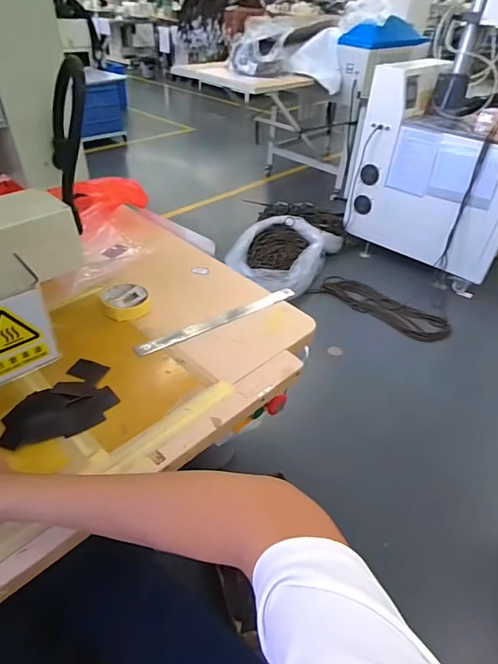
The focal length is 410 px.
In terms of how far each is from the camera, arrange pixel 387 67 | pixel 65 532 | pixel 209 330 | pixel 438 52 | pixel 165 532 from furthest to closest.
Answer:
pixel 438 52, pixel 387 67, pixel 209 330, pixel 65 532, pixel 165 532

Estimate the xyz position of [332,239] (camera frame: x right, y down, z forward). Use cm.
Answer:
(48.5, -53.8, 238.8)

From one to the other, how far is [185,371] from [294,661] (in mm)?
432

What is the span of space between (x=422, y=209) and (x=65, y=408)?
2.163 m

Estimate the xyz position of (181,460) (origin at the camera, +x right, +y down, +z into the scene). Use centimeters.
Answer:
(-8.6, 16.5, 52.8)

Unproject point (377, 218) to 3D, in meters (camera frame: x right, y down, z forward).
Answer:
(0.746, -0.660, 2.379)

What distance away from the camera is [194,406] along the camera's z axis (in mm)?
575

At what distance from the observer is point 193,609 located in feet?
2.511

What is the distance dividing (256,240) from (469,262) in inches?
44.25

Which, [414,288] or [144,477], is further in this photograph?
[414,288]

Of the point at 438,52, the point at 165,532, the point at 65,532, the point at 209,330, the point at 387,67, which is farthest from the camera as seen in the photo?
the point at 438,52

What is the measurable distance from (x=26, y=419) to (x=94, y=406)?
83mm

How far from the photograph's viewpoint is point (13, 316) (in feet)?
1.409

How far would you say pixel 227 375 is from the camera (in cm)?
63.0

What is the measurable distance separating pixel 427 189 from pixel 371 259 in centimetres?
49.4

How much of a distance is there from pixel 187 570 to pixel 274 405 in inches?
16.30

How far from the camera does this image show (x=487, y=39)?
6.413ft

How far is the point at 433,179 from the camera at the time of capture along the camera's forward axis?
2.068 m

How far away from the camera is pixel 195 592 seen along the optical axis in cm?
78.1

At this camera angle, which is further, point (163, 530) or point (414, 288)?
point (414, 288)

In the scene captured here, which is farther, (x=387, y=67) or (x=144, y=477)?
(x=387, y=67)

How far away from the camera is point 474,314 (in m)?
2.375

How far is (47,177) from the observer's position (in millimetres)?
659
